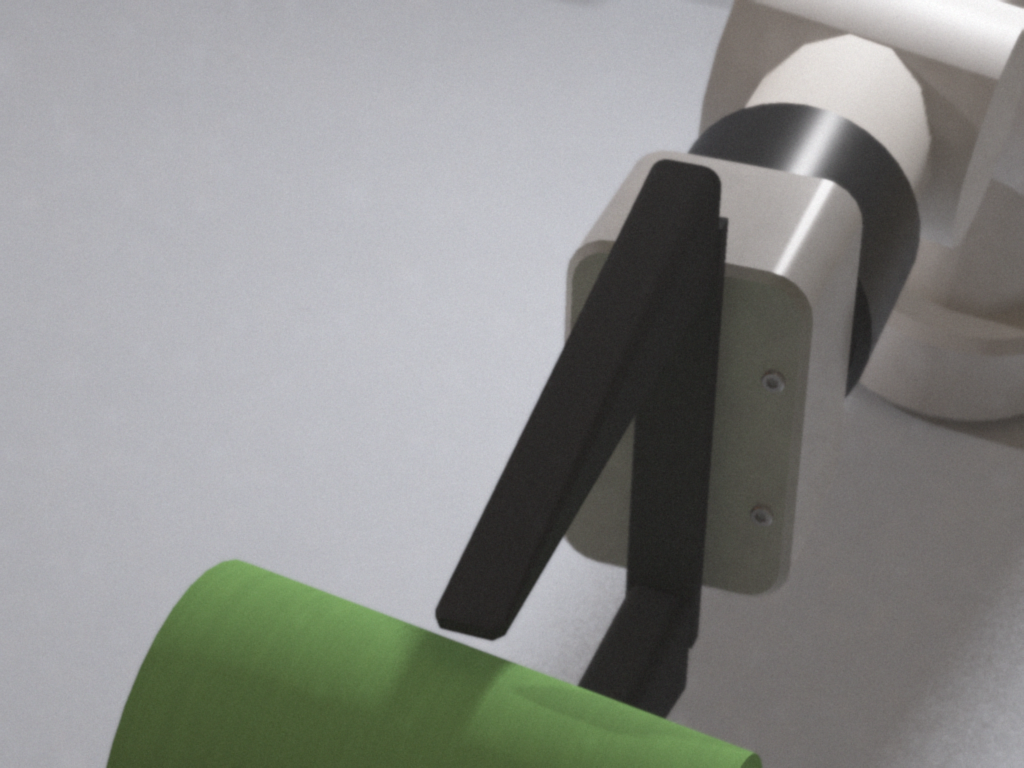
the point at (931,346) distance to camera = 92 cm
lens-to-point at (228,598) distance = 47 cm
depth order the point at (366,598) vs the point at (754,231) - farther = The point at (366,598)
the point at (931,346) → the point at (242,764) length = 51 cm
